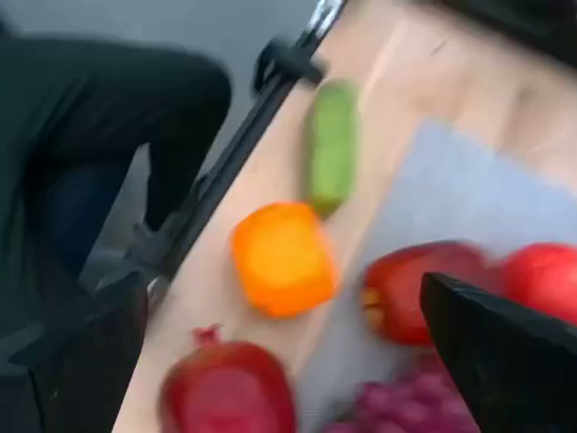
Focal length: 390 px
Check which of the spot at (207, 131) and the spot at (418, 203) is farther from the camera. The spot at (207, 131)
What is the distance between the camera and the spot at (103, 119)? 539 mm
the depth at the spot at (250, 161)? 326 mm
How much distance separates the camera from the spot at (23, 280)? 440 mm
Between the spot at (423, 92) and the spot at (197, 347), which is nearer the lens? The spot at (197, 347)
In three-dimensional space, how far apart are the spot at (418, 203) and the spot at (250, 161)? 148 mm
